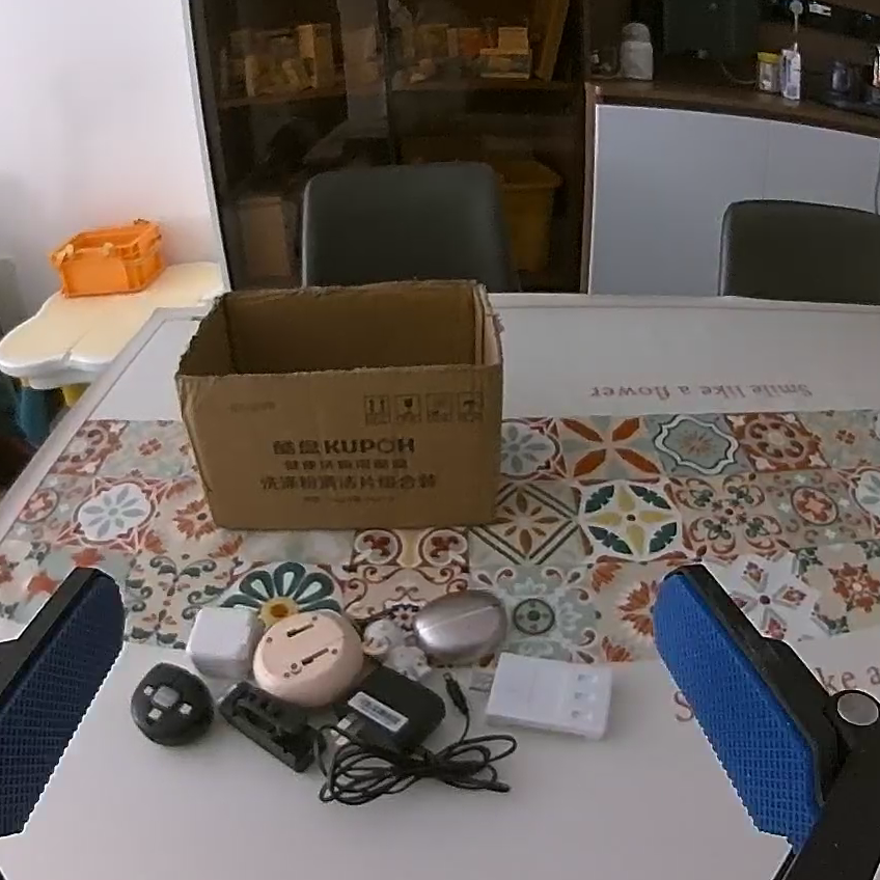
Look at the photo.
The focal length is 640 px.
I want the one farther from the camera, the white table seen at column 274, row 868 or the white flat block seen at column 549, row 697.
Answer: the white flat block
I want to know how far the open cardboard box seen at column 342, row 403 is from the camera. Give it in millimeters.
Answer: 436 millimeters
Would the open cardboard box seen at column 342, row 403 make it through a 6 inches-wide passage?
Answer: nope
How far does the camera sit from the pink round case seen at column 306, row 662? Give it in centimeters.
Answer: 36 centimeters
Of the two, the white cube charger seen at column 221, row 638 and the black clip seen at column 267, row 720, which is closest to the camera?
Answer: the black clip
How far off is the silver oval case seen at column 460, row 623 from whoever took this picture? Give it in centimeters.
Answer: 39 centimeters
